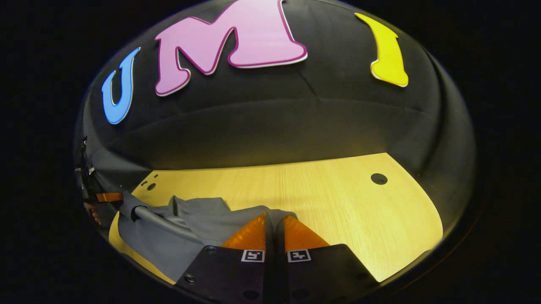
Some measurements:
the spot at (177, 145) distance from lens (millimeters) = 360
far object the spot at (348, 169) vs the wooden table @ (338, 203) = spot at (348, 169)
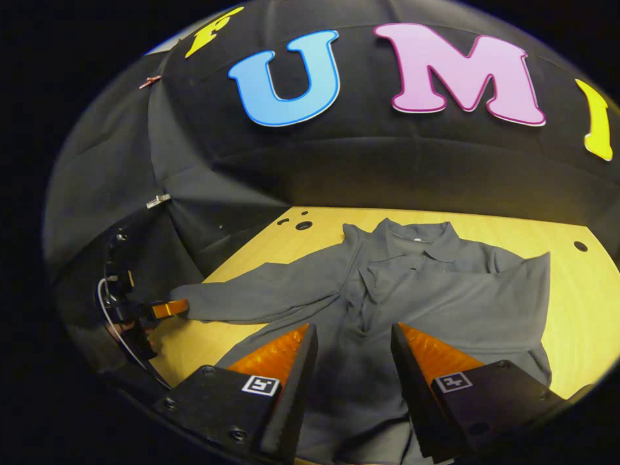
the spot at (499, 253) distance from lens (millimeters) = 291
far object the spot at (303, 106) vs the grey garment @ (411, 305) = spot at (303, 106)
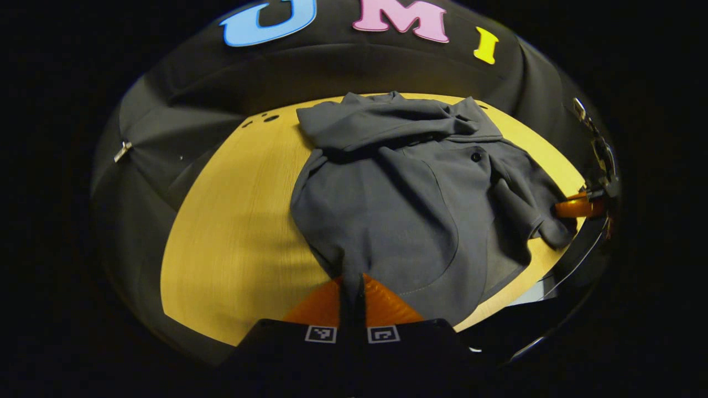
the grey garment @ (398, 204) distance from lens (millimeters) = 186
